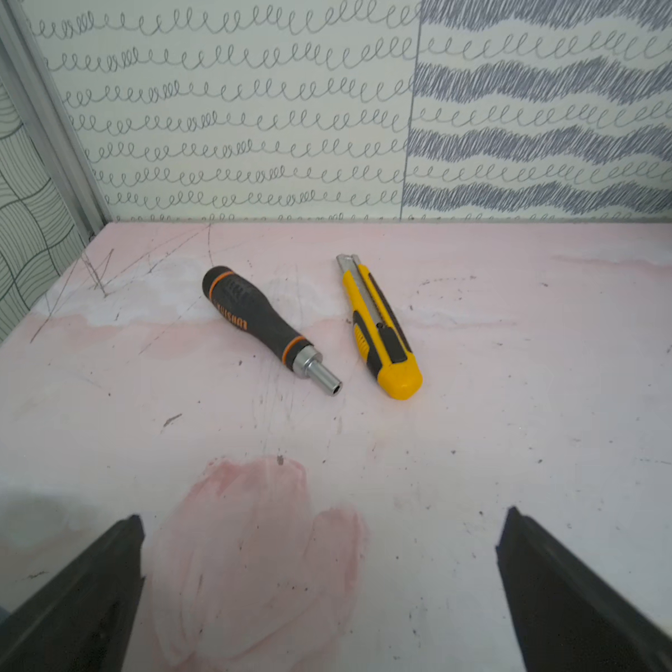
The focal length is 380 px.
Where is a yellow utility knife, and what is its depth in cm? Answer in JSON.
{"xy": [377, 330], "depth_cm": 28.8}
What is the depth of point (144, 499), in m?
0.225
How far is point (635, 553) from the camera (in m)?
0.194
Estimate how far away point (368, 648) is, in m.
0.172
